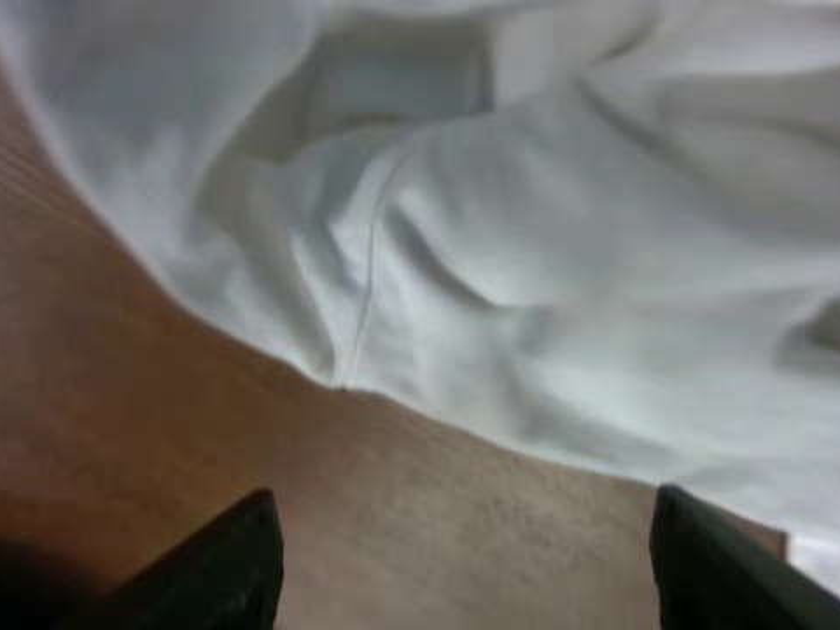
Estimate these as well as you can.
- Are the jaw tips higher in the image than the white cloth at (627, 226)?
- No.
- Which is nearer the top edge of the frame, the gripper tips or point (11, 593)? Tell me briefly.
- The gripper tips are closer to the top edge than point (11, 593).
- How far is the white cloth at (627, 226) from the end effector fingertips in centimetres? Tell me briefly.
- Close to 8.1 centimeters.
